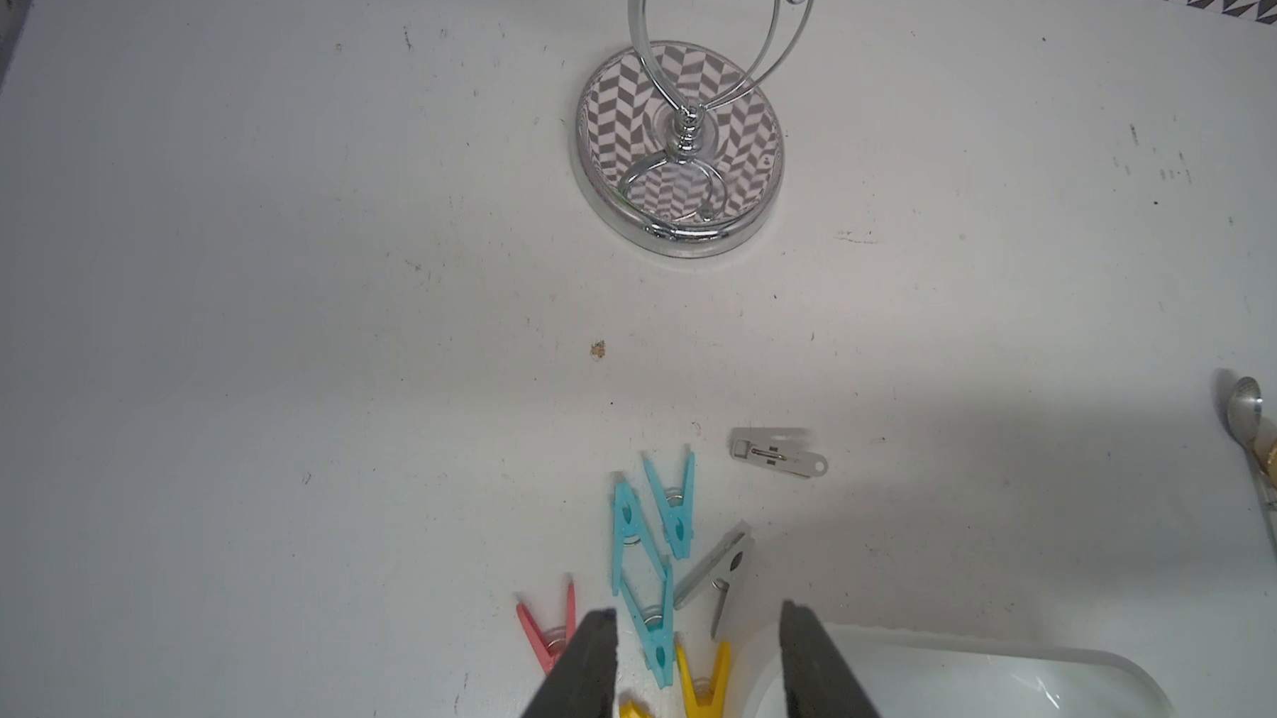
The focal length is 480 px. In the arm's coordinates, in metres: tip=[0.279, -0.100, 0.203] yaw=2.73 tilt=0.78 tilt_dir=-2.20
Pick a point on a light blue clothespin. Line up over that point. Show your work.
Light blue clothespin: pixel (674, 515)
Going straight down, the gripper lands at: (595, 529)
Gap right in the picture ≈ 0.045 m
Gap up in the picture ≈ 0.008 m
Picture right, in the arm's axes = (cos(yaw), sin(yaw)) = (cos(2.73), sin(2.73)) = (-0.916, 0.400)
Picture up, in the arm's axes = (-sin(yaw), cos(yaw)) = (-0.400, -0.916)
Move = gap right × picture right + gap up × picture up = 0.045 × (-0.916, 0.400) + 0.008 × (-0.400, -0.916) = (-0.044, 0.011) m
Target = tip + move = (0.279, -0.100) + (-0.044, 0.011) = (0.235, -0.089) m
Length of the move = √((-0.044)² + 0.011²) = 0.045 m
Already lined up (within 0.02 m)? 0.045 ≥ 0.02, so no
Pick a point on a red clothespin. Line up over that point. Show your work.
Red clothespin: pixel (537, 639)
Going straight down, the gripper lands at: (595, 529)
Gap right in the picture ≈ -0.029 m
Gap up in the picture ≈ -0.050 m
Picture right, in the arm's axes = (cos(yaw), sin(yaw)) = (cos(2.73), sin(2.73)) = (-0.916, 0.400)
Picture up, in the arm's axes = (-sin(yaw), cos(yaw)) = (-0.400, -0.916)
Move = gap right × picture right + gap up × picture up = -0.029 × (-0.916, 0.400) + (-0.050) × (-0.400, -0.916) = (0.047, 0.034) m
Target = tip + move = (0.279, -0.100) + (0.047, 0.034) = (0.326, -0.066) m
Length of the move = √(0.047² + 0.034²) = 0.058 m
Already lined up (within 0.02 m)? 0.058 ≥ 0.02, so no
